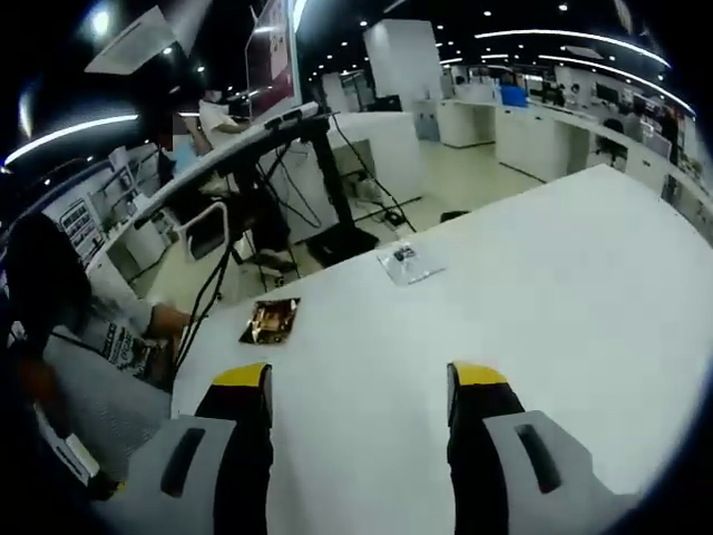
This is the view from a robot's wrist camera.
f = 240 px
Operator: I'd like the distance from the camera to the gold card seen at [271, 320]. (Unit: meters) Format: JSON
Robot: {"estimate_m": 0.242}
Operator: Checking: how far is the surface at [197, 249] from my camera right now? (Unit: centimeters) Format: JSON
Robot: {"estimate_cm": 116.1}
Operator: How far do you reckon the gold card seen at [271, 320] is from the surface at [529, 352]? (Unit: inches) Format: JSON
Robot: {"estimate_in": 10.0}
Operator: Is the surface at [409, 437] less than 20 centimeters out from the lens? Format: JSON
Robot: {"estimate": true}
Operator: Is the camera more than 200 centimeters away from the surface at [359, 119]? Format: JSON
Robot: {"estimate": false}
